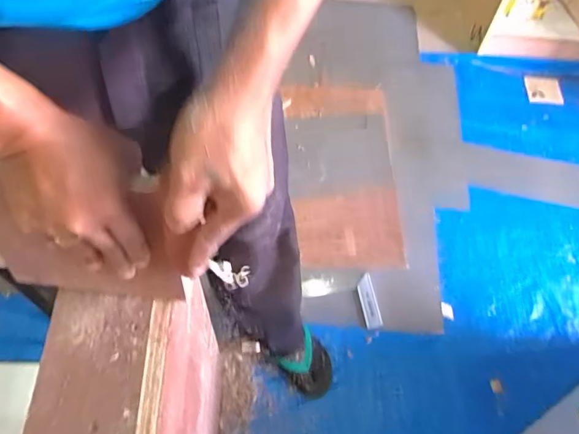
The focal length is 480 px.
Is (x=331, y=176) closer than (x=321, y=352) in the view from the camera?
No

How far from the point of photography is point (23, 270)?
485 mm

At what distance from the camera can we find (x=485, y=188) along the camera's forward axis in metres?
1.362

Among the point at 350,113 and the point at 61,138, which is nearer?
the point at 61,138

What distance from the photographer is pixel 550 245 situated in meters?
1.263

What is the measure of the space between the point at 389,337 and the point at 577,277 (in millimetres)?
523

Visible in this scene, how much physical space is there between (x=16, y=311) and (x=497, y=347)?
3.603ft

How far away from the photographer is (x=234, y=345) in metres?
1.046

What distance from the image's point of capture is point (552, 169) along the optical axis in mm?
1390

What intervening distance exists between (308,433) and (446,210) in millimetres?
694

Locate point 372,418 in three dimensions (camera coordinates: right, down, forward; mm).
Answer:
(173, 420, 1002)

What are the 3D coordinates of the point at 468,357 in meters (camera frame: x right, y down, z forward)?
(0.401, 0.314, 1.075)

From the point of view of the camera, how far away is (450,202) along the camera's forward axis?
4.441 ft

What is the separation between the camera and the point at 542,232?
1285mm

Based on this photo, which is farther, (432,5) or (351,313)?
(432,5)

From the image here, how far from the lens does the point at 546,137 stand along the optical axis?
4.830 ft

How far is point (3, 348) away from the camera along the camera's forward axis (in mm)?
1046

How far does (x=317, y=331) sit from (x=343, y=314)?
7.7 cm

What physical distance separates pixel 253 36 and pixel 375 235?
949 millimetres

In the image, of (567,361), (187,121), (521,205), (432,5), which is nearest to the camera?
(187,121)

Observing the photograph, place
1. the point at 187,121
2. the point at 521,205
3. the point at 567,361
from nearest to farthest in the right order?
the point at 187,121 → the point at 567,361 → the point at 521,205

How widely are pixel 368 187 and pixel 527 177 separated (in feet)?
1.614

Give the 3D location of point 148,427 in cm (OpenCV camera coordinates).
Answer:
(-12.6, 18.7, 42.7)
